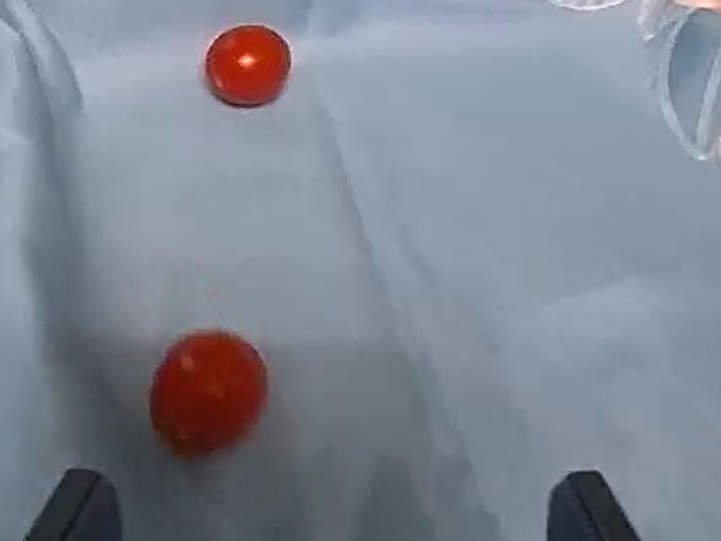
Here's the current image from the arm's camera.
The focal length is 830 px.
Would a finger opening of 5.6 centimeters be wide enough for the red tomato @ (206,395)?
yes
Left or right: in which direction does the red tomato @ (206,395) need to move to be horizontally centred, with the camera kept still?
right
